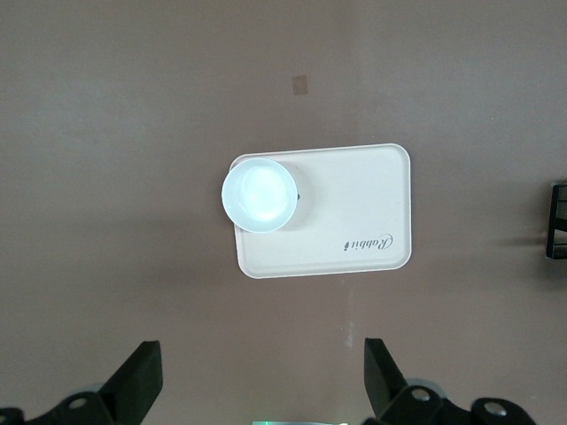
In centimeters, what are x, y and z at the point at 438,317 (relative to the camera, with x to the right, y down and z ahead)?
(27.9, 18.6, 62.7)

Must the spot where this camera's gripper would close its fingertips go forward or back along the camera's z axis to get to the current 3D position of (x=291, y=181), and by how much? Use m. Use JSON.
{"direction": "forward", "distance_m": 0.374}

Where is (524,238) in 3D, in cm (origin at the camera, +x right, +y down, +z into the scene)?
(41.9, 3.9, 60.0)

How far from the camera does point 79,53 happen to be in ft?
1.832

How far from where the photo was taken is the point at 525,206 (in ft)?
1.938

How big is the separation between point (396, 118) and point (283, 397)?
0.553m

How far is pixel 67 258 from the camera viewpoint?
61.8 centimetres

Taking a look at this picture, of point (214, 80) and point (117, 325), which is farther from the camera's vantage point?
point (117, 325)

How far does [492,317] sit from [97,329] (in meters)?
0.733

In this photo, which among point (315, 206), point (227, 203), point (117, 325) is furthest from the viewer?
point (117, 325)

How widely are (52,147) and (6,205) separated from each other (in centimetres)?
13.8

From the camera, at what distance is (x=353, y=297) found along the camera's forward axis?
0.624 m

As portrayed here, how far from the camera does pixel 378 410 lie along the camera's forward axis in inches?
4.80

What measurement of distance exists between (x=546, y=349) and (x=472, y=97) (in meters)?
0.483

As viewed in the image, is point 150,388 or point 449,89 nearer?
point 150,388

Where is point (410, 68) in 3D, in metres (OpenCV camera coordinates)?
(0.202, -0.240, 0.554)

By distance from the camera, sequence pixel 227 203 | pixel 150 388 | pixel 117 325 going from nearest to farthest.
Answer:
pixel 150 388 < pixel 227 203 < pixel 117 325

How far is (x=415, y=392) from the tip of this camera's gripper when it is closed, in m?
0.078

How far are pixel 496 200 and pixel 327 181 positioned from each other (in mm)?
296

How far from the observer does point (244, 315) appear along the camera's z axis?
0.633 metres

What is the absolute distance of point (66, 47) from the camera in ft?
1.827

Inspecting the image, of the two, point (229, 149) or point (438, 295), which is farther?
point (438, 295)

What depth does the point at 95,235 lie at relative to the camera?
2.005 ft

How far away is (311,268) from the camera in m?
0.614

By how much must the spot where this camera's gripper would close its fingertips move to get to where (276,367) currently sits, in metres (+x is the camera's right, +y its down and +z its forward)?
(-0.008, 0.226, 0.485)

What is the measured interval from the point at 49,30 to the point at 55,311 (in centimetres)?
48.8

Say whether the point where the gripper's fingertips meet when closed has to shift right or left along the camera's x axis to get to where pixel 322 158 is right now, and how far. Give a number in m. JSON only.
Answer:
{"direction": "right", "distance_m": 0.071}
